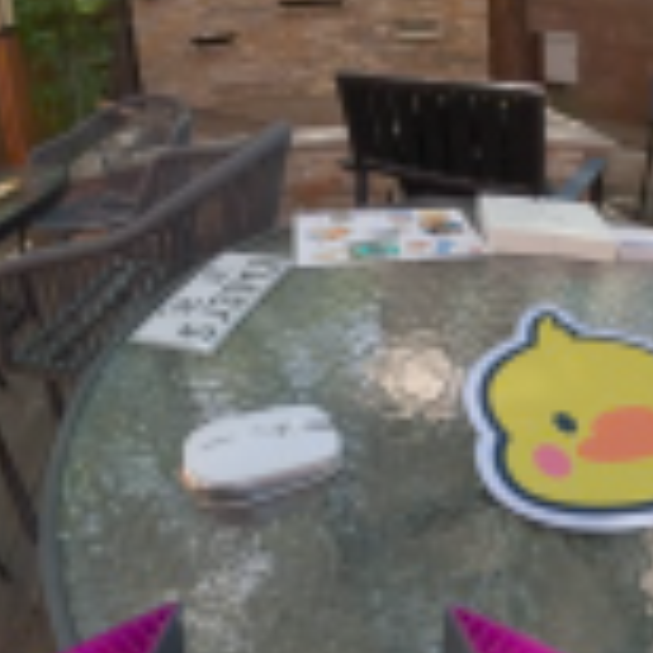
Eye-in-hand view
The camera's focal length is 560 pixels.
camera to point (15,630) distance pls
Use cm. Approximately 95.3 centimetres.
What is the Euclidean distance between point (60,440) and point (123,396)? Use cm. Approximately 6.3 centimetres.
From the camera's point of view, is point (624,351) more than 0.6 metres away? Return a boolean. False
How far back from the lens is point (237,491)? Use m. Approximately 0.315 metres.
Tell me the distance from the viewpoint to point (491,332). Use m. Approximately 0.453 metres.
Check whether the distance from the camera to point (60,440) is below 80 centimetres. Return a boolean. True
